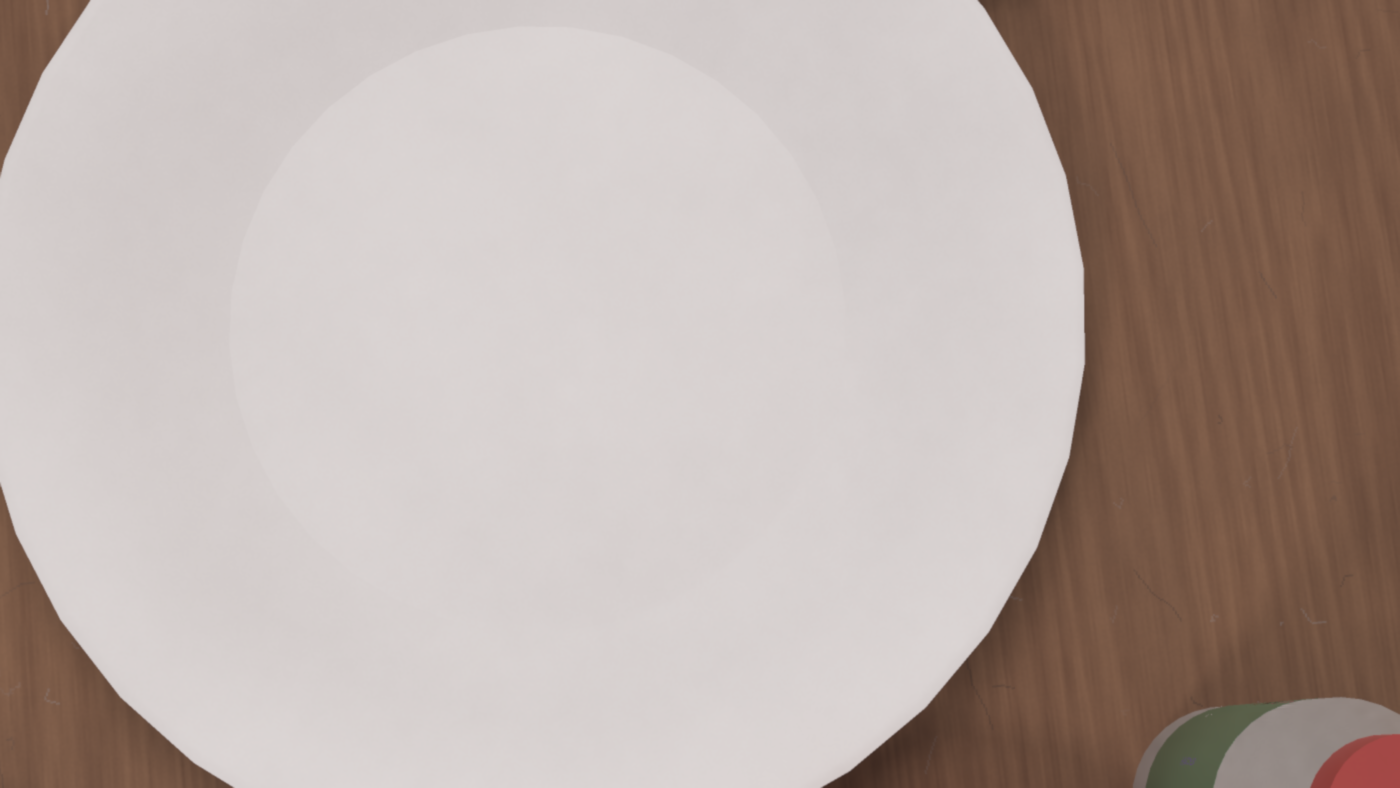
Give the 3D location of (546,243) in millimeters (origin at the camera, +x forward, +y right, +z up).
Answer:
(555, -37, 36)

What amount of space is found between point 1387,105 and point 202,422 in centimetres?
29.6

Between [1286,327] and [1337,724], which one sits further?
[1286,327]

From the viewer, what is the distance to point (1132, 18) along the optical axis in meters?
0.570

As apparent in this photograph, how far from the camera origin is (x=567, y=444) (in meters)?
0.548

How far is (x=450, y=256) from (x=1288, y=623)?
217mm

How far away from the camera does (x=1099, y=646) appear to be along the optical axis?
1.792 ft

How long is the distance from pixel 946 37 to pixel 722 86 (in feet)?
0.182

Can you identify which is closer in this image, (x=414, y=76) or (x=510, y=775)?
(x=510, y=775)

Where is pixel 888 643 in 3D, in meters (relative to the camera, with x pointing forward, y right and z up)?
(0.527, 0.043, -0.057)

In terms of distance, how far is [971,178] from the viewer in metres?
0.546

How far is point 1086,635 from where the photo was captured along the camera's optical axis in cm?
54.7

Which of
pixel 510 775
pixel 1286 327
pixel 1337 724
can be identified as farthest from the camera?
pixel 1286 327

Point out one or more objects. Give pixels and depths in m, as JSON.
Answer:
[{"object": "plate", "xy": [534, 377], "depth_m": 0.550}]

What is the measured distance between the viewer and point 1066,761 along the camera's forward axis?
0.542 meters

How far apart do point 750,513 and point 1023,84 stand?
0.119 m

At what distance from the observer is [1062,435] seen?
20.86 inches

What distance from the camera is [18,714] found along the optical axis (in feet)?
1.774
